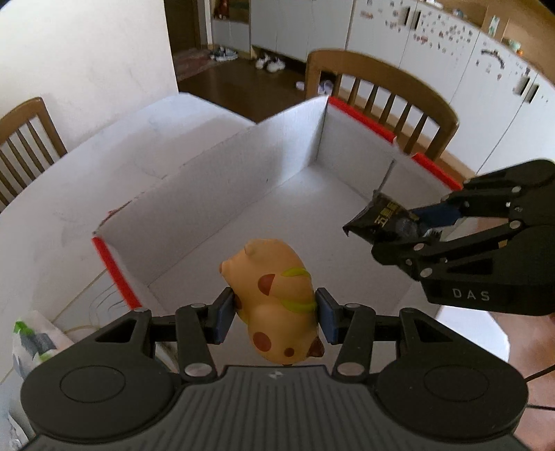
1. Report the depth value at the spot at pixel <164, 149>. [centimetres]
Approximately 32.8 centimetres
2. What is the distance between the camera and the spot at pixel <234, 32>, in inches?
Approximately 80.5 inches
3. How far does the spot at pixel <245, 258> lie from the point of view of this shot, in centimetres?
Approximately 12.9 centimetres
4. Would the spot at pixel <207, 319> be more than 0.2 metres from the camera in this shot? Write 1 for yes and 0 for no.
0
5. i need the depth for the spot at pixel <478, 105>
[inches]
Approximately 42.9 inches
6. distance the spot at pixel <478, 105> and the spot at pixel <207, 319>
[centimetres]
Approximately 180.3 centimetres
